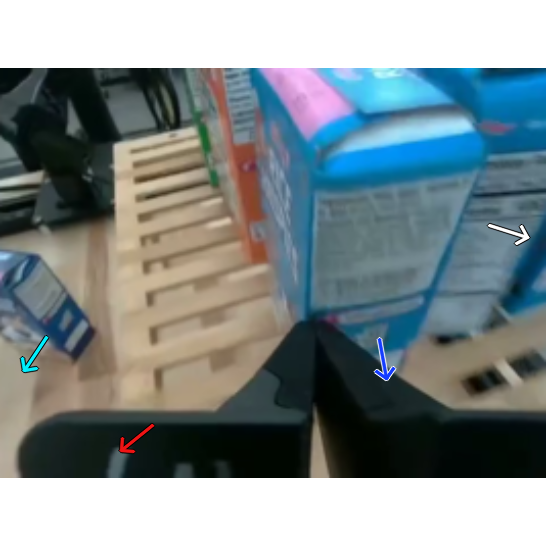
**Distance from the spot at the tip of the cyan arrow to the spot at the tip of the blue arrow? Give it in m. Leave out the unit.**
0.429

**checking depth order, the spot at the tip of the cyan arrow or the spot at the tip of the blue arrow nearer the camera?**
spot at the tip of the blue arrow

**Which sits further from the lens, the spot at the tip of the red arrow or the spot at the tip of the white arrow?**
spot at the tip of the white arrow

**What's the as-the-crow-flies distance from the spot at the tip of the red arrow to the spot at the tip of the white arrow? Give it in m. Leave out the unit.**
0.150

